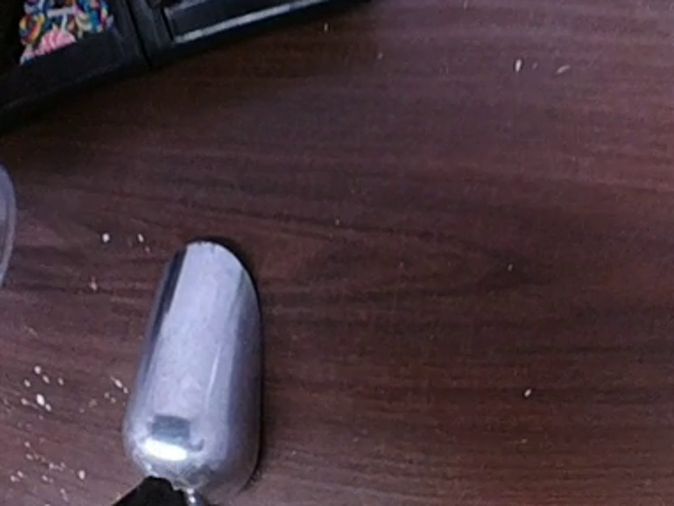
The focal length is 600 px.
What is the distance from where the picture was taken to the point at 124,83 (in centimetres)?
32.8

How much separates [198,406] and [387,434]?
0.255 ft

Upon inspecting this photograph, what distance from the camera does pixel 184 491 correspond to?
0.234 m

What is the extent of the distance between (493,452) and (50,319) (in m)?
0.225

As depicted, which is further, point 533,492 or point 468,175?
point 468,175

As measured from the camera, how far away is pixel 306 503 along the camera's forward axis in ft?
0.787

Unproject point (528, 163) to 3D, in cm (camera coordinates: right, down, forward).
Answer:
(8.9, -4.1, 26.6)

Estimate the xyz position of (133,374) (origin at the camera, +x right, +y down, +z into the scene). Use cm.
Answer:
(-9.8, 5.8, 27.3)

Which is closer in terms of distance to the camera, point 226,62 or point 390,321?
point 390,321

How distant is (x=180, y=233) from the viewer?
0.290m

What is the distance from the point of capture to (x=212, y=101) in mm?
311

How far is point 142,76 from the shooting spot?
0.326 m

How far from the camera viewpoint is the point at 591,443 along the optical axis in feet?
0.733

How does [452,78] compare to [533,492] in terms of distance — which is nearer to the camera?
[533,492]

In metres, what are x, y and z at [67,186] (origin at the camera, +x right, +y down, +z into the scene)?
(-0.152, -0.034, 0.313)

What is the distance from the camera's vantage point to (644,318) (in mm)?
234

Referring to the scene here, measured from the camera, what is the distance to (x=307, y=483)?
24.2cm

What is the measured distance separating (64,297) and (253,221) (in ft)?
0.364

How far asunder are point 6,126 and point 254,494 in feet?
0.878

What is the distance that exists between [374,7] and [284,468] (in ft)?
0.784

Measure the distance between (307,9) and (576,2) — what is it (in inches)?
5.76

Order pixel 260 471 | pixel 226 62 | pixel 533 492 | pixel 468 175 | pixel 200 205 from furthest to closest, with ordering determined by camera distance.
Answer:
1. pixel 226 62
2. pixel 200 205
3. pixel 468 175
4. pixel 260 471
5. pixel 533 492

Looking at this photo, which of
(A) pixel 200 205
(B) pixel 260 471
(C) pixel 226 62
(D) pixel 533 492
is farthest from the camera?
(C) pixel 226 62
